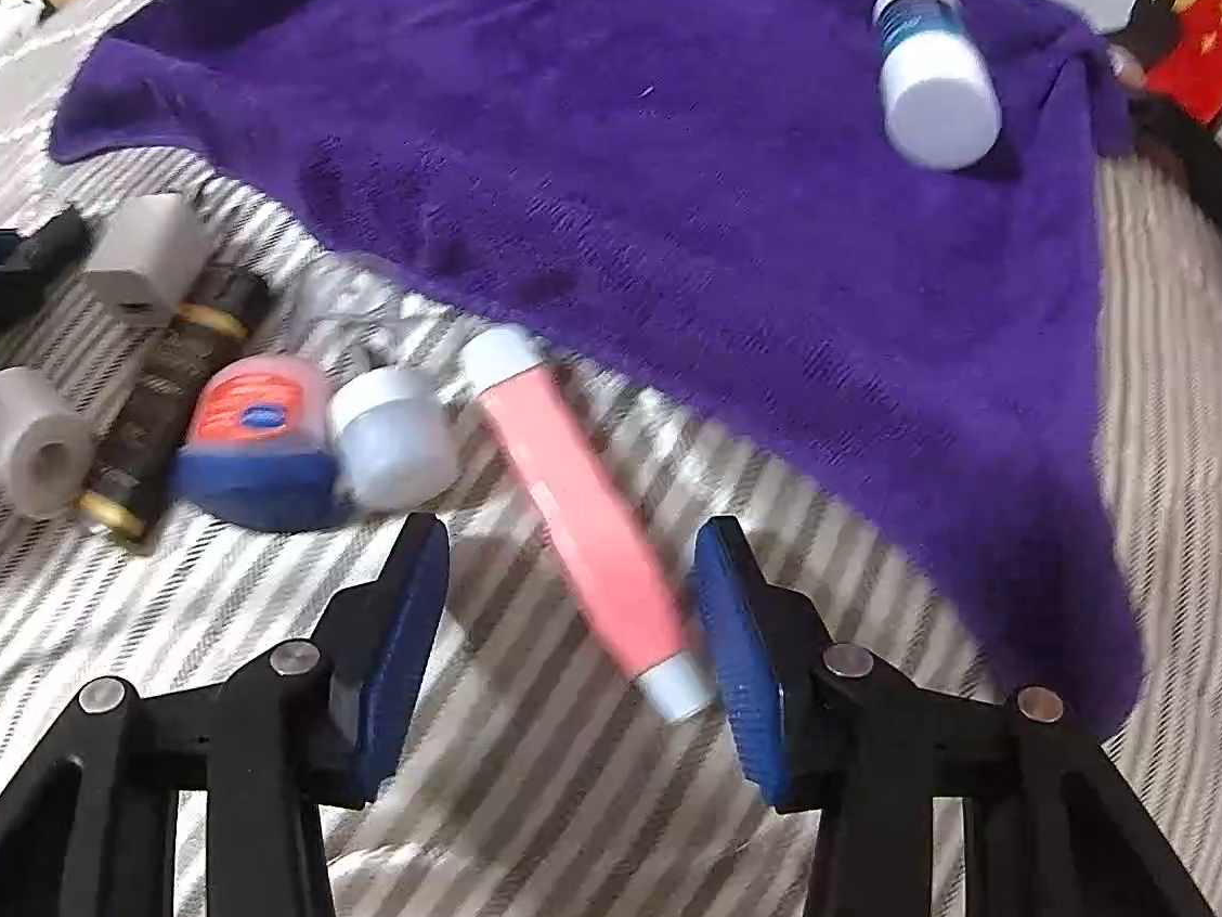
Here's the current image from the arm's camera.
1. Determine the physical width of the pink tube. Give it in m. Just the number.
0.017
